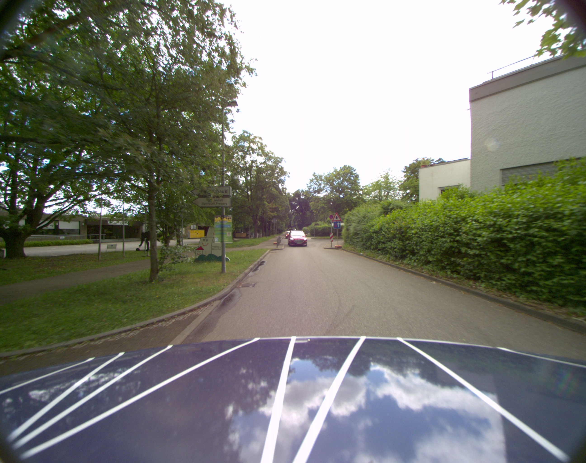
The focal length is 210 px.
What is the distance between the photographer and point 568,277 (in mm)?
3321

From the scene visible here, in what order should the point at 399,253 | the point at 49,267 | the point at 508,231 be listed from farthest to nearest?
the point at 49,267 > the point at 399,253 > the point at 508,231

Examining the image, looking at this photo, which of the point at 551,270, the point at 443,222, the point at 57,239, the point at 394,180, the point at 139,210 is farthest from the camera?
the point at 394,180

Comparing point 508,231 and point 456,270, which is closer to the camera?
point 508,231

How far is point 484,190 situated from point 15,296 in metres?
18.1

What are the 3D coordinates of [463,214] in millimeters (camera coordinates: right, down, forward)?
(4892, -550, 5937)

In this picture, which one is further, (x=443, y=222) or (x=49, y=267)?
(x=49, y=267)

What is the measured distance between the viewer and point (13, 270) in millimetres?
10199

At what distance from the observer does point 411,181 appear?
39040mm

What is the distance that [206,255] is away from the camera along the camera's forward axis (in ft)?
34.9

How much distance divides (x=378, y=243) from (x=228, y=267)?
7557mm

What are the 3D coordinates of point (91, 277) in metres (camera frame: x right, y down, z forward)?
(-8.46, 1.81, 8.58)

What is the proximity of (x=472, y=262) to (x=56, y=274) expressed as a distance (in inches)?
615

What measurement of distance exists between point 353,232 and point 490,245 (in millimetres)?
11170

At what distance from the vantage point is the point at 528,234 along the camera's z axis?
12.7ft

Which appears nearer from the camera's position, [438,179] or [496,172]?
[496,172]

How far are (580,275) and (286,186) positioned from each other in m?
34.3

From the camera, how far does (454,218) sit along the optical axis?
5827 mm

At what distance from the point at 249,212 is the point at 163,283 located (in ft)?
98.7

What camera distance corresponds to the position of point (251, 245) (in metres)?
23.0

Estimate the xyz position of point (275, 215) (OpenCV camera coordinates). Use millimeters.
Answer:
(-4276, -4346, 47907)

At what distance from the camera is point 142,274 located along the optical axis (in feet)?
26.3

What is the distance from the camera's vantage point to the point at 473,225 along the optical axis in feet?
17.5
